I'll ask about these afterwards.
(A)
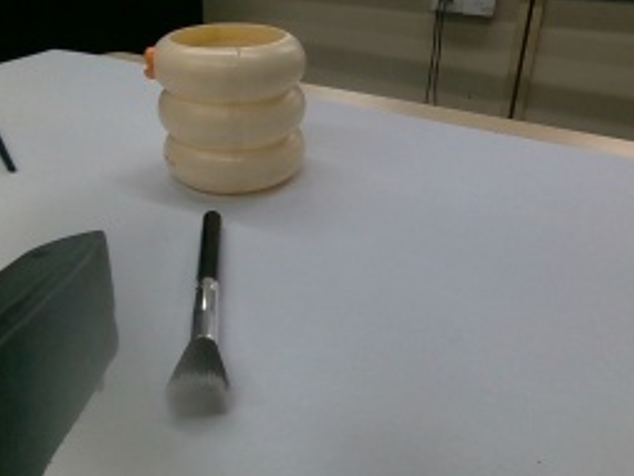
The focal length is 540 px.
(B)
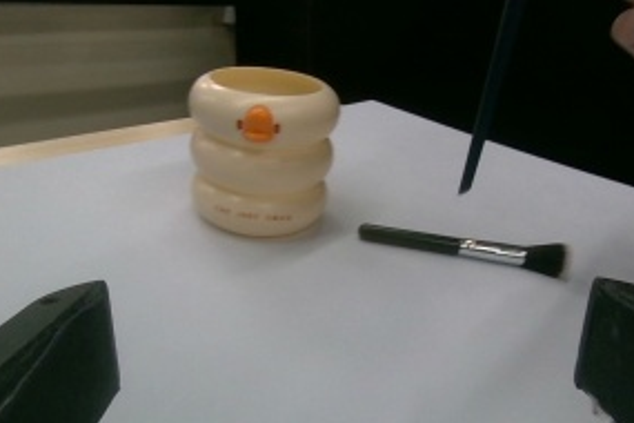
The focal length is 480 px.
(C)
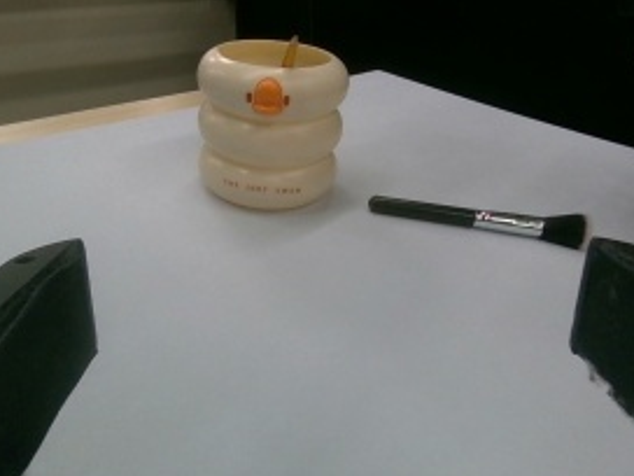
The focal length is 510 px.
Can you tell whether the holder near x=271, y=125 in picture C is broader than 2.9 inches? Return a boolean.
True

